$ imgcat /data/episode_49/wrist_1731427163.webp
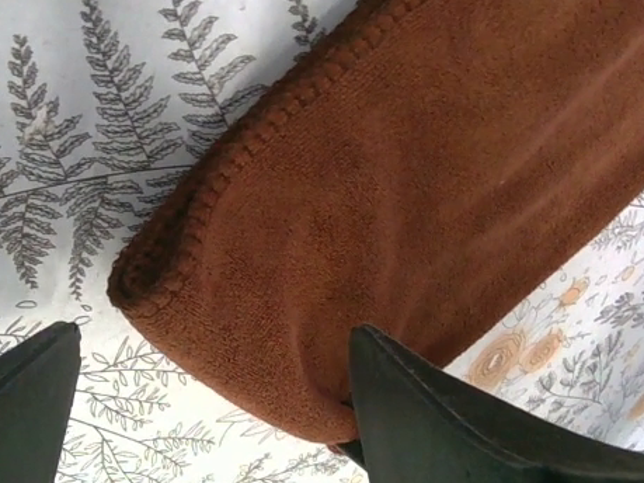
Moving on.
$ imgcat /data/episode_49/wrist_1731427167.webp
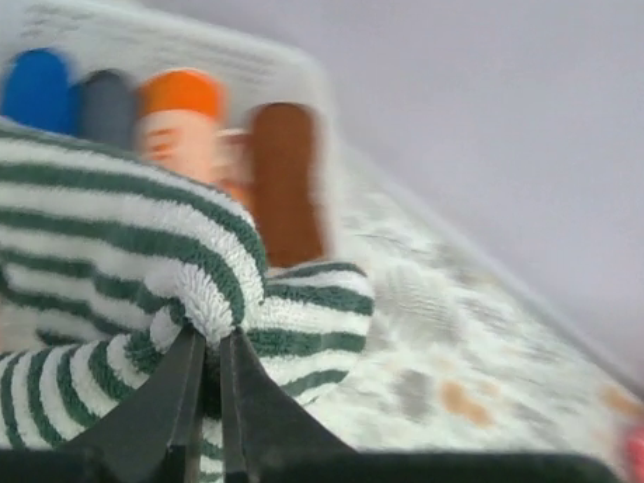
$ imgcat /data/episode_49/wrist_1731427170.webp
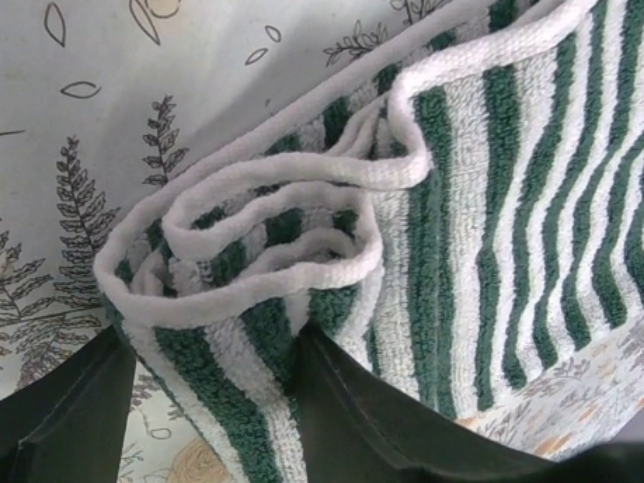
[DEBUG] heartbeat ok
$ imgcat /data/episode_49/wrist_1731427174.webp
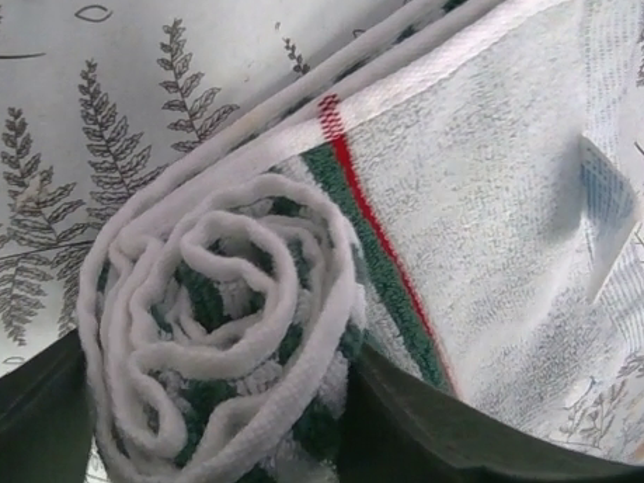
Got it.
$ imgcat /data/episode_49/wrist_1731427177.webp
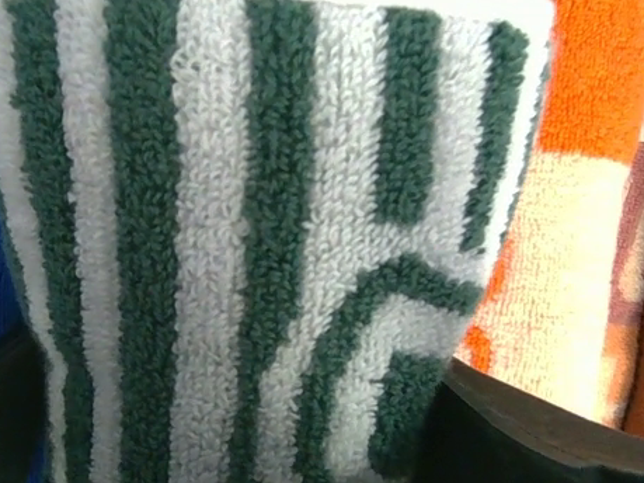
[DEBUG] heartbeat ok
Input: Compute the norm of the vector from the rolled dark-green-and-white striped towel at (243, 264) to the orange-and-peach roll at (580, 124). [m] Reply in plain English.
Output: The rolled dark-green-and-white striped towel at (243, 264) and the orange-and-peach roll at (580, 124) are 0.136m apart.
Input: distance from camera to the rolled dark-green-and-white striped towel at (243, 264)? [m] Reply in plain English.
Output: In this image, the depth of the rolled dark-green-and-white striped towel at (243, 264) is roughly 0.082m.
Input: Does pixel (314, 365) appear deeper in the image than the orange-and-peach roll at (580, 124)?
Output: No
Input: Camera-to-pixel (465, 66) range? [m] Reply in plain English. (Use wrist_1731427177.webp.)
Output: The camera is separated from pixel (465, 66) by 0.080m.
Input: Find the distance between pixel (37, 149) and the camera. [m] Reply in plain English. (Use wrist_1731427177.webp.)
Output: From where the picture was taken, pixel (37, 149) is about 0.077m away.
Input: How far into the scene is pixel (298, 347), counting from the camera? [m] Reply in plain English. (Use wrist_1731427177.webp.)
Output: From the look of it, pixel (298, 347) is 0.088m from the camera.
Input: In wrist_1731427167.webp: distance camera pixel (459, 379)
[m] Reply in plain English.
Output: From the look of it, pixel (459, 379) is 0.761m from the camera.
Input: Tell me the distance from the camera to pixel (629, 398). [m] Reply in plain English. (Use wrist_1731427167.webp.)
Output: Pixel (629, 398) is at a depth of 0.928m.
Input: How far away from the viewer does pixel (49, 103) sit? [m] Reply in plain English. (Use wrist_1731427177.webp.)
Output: The depth of pixel (49, 103) is 0.074m.
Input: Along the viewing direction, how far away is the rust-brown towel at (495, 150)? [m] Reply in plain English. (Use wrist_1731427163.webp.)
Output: Along the camera's viewing axis, the rust-brown towel at (495, 150) is 0.205m out.
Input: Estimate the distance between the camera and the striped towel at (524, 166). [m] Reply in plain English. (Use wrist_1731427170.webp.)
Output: In camera coordinates, the striped towel at (524, 166) has a depth of 0.167m.
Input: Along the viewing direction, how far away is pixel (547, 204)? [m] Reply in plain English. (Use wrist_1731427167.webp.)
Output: Pixel (547, 204) sits 0.752m from the camera.
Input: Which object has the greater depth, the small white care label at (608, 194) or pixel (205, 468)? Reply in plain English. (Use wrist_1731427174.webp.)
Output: Given the small white care label at (608, 194) and pixel (205, 468), the farther one from the lens is the small white care label at (608, 194).
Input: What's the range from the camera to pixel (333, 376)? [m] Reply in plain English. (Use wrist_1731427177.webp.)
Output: Relative to the camera, pixel (333, 376) sits at a depth of 0.091m.
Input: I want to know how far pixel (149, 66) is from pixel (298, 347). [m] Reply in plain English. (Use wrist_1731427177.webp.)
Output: Between pixel (149, 66) and pixel (298, 347), the distance is 0.044m.
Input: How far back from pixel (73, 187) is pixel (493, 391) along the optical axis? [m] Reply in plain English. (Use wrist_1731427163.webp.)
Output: Measured from the camera, pixel (493, 391) sits behind pixel (73, 187) by 0.203m.
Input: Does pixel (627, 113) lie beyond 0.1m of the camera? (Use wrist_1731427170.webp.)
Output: Yes
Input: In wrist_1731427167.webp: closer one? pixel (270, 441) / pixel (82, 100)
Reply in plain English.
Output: Looking at pixel (270, 441) and pixel (82, 100), what sits nearer the lens is pixel (270, 441).
